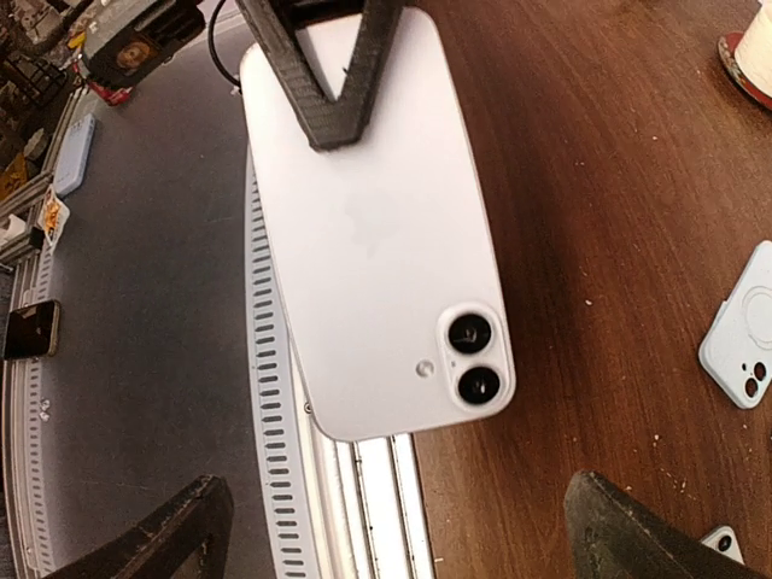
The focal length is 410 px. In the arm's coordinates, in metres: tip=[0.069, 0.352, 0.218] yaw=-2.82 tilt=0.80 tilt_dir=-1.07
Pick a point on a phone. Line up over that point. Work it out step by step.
Phone: pixel (376, 222)
Spot straight below the gripper: (448, 459)
Error right in the image ≈ -0.005 m
Error up in the image ≈ 0.081 m
Image right, in the arm's axes = (cos(yaw), sin(yaw)) = (cos(-2.82), sin(-2.82)) = (-0.949, -0.316)
Image up, in the arm's axes = (-sin(yaw), cos(yaw)) = (0.316, -0.949)
Move = error right × image right + error up × image up = -0.005 × (-0.949, -0.316) + 0.081 × (0.316, -0.949) = (0.030, -0.075) m
Target = tip + move = (0.069, 0.352) + (0.030, -0.075) = (0.099, 0.277) m
Length of the move = √(0.030² + (-0.075)²) = 0.081 m
Lined up to begin with (within 0.02 m)? 0.081 ≥ 0.02, so no
